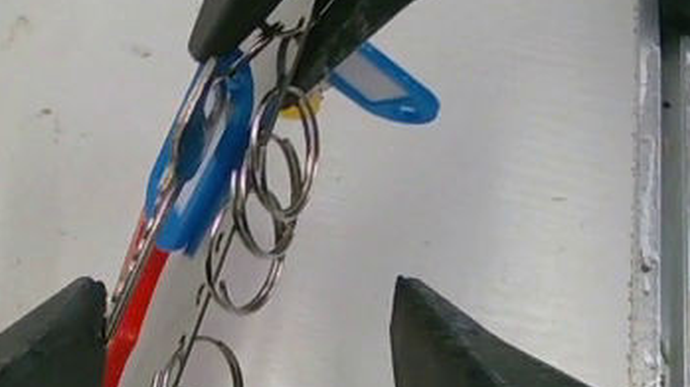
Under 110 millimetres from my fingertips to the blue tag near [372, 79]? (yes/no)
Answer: yes
